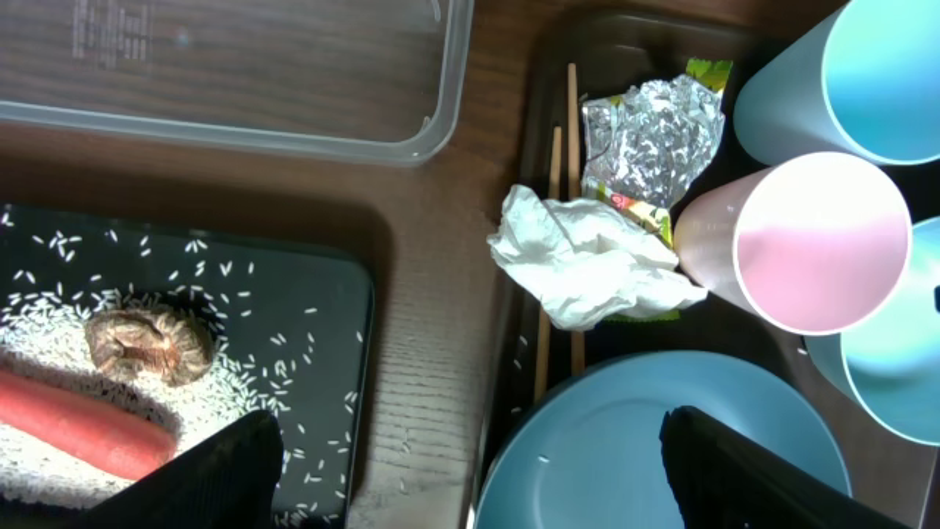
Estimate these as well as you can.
> Horizontal centring check: should the carrot move left or right, with the camera held still? Return JSON.
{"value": "right"}
> To come in line with the stationary gripper, must the white napkin at <582, 257> move to the left? Return JSON.
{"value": true}
> Quick check: if the gripper pushes 0.49 m straight ahead, do the fingertips stop short of the light blue cup at <843, 96>? Return JSON.
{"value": false}
> which way does the pink cup at <795, 235> move in the image to get to the carrot, up or down? Return JSON.
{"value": "down"}
> Which direction, right or left, gets the black tray at <304, 276> over to the carrot? Return JSON.
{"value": "left"}
